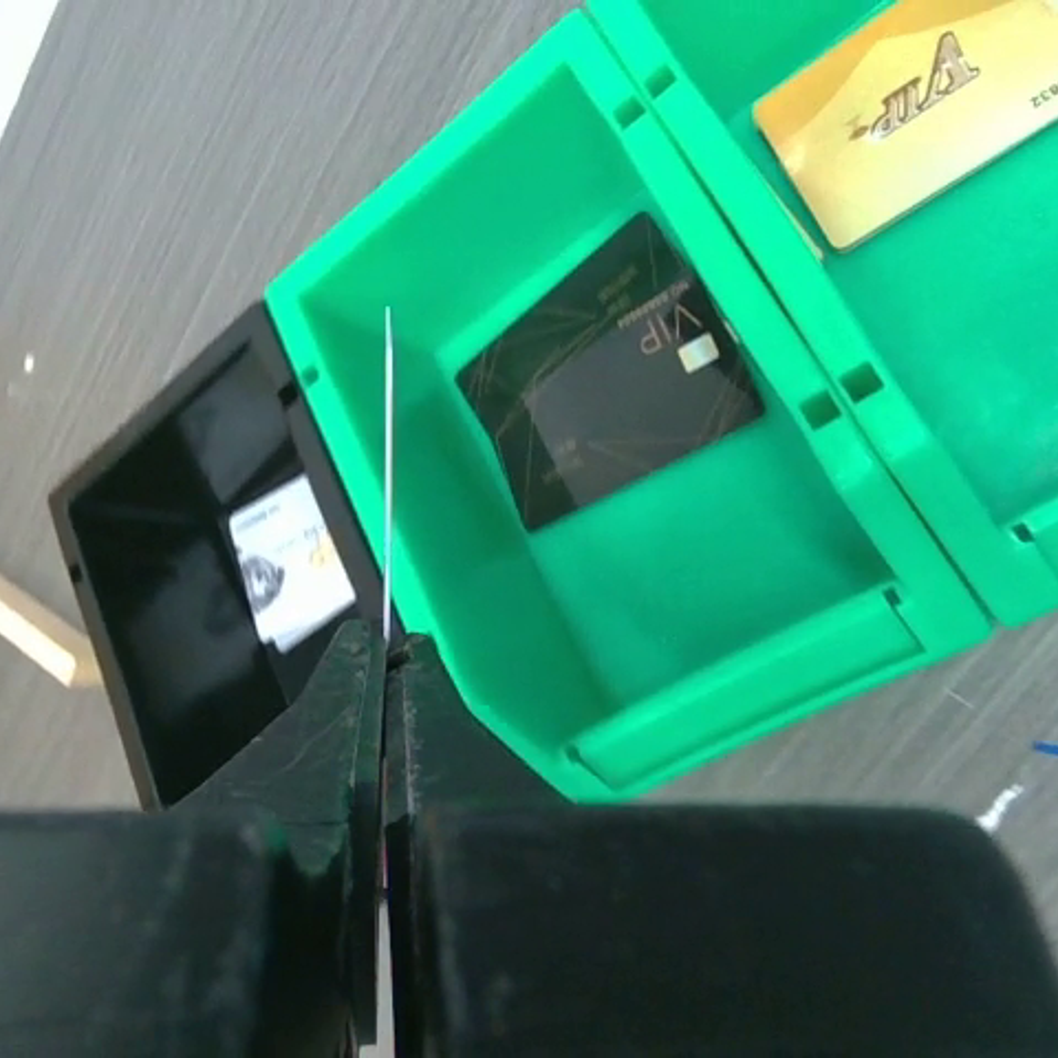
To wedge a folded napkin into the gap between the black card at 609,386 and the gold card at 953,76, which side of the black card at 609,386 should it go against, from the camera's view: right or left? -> right
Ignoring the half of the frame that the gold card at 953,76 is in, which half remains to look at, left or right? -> left
